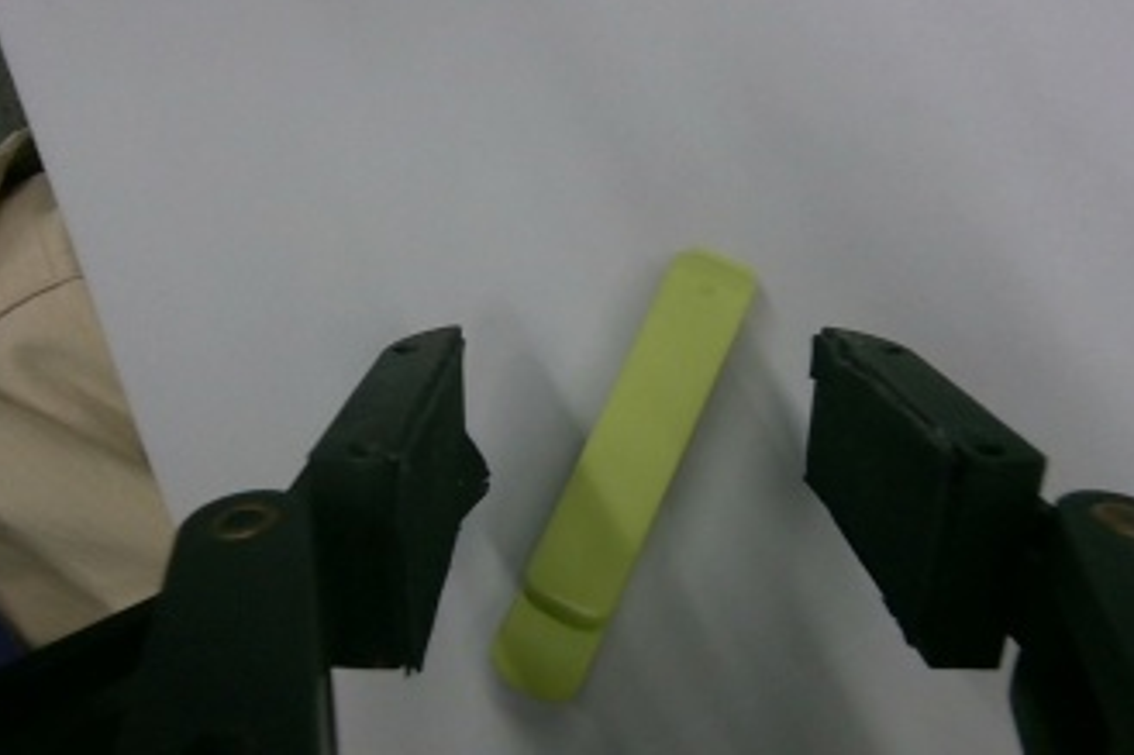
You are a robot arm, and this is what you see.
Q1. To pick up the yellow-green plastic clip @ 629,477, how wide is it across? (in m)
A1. roughly 0.013 meters

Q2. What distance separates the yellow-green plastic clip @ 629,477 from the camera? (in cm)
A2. roughly 11.0 centimeters

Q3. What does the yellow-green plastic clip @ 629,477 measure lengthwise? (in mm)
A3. roughly 70 millimeters

